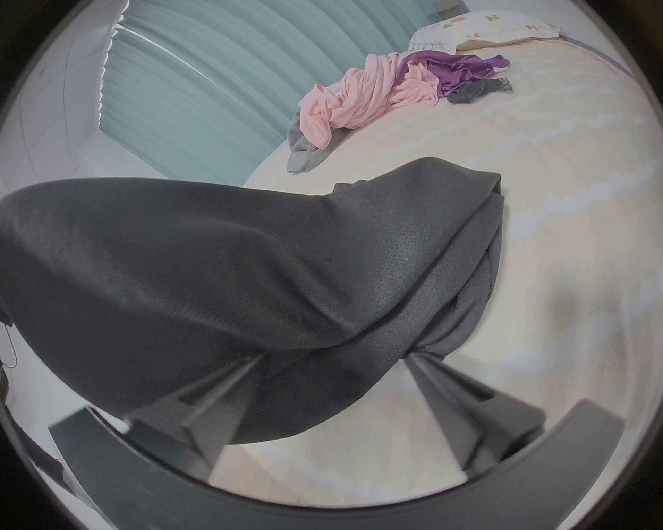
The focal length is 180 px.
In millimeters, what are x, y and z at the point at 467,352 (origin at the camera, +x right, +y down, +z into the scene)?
(73, 47, 75)

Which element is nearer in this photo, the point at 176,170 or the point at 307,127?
the point at 307,127

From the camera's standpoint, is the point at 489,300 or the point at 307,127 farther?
the point at 307,127

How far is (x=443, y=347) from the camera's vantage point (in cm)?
8.4

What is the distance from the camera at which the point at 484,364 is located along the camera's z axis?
6.7cm

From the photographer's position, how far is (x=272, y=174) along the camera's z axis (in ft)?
2.124

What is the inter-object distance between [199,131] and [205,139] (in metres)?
0.109

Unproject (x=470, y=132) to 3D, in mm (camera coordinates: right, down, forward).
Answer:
(145, -138, 131)

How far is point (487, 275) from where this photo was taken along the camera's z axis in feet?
0.262

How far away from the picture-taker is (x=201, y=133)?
4.347 ft

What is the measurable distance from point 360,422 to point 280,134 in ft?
6.223

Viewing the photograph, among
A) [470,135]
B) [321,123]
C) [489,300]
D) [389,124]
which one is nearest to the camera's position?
[489,300]

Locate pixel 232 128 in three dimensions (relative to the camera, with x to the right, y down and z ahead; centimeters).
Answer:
(-93.9, -129.8, 132.0)

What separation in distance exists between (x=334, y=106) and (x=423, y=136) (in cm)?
18.8

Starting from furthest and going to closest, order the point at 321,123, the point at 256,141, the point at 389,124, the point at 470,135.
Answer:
1. the point at 256,141
2. the point at 321,123
3. the point at 389,124
4. the point at 470,135

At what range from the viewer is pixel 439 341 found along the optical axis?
0.281ft

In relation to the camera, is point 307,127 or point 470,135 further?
point 307,127

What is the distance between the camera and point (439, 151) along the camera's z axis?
150 mm

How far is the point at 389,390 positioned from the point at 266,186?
26.72 inches

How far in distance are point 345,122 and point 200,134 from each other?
6.695 ft

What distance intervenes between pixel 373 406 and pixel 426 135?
0.273 metres

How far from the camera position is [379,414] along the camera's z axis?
8.7 cm

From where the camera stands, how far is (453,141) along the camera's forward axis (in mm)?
143
